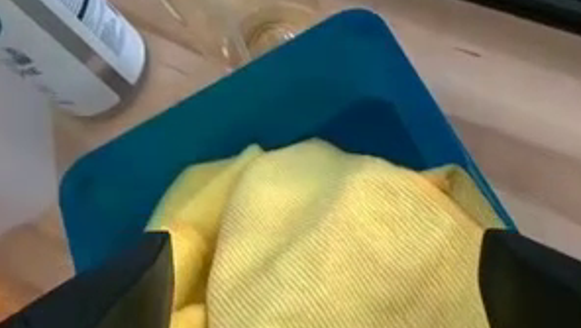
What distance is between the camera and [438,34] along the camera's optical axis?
1.232 ft

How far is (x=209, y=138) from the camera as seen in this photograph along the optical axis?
34.7 centimetres

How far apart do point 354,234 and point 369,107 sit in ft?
0.37

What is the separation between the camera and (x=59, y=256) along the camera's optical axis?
0.40m

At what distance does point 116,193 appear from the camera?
348 millimetres

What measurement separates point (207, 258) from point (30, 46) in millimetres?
163

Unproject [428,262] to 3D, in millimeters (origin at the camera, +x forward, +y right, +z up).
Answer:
(259, 55, -39)

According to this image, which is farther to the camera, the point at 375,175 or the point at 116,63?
the point at 116,63

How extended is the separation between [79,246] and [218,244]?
80 mm

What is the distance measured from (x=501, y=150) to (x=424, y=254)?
10.4 centimetres

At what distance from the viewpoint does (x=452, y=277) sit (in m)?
0.25

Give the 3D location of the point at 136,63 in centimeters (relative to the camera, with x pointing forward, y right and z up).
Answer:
(41.4, -10.1, 6.6)

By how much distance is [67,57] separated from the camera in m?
0.37

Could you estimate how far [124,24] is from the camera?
406 millimetres

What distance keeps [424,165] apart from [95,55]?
0.20 meters

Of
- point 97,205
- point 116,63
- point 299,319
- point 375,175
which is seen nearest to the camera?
point 299,319

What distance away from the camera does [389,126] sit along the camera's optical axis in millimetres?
354

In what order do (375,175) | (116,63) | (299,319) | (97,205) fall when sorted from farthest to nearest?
(116,63), (97,205), (375,175), (299,319)

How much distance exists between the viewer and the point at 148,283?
0.09m

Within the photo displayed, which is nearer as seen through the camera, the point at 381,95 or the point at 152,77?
the point at 381,95

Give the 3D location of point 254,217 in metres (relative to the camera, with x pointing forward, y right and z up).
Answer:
(0.292, -0.017, -0.024)

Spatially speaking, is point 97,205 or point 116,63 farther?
point 116,63

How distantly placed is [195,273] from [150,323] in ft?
0.65
